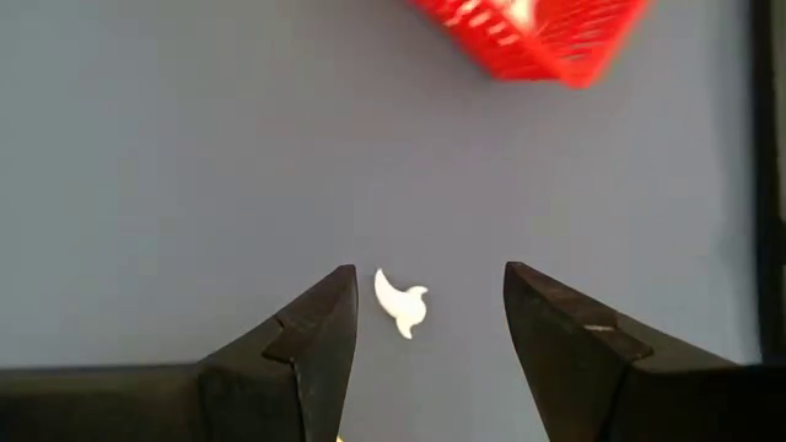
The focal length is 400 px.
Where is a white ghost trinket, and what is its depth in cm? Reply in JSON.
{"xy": [402, 305], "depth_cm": 19.8}
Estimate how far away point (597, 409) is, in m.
0.07
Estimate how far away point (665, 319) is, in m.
0.25
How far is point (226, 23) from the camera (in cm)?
17.7
